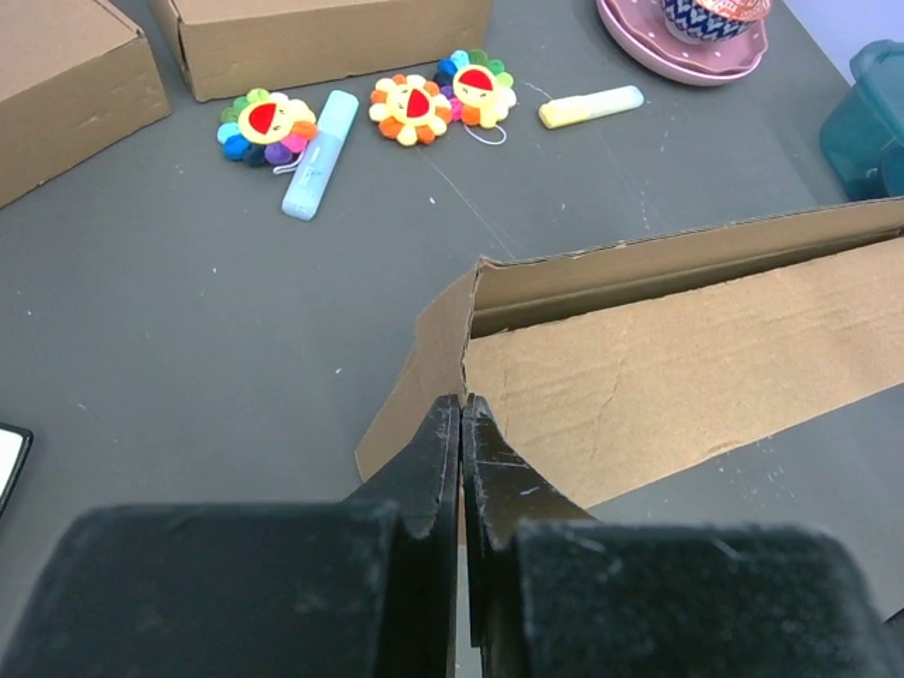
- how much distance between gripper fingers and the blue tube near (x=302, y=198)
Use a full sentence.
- The gap from the gripper tips to the blue tube is around 11.3 in.
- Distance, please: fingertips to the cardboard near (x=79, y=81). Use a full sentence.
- The gap from the gripper tips to the cardboard near (x=79, y=81) is around 13.7 in.
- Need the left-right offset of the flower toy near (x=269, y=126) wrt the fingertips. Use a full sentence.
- Compared with the fingertips, the flower toy near (x=269, y=126) sits off to the side by 5.6 in to the left.
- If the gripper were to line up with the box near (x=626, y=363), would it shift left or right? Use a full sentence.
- The box near (x=626, y=363) lies to the gripper's right.
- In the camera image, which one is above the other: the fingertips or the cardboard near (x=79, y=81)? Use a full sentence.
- The cardboard near (x=79, y=81) appears above the fingertips in the camera image.
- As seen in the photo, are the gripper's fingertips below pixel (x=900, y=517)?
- No.
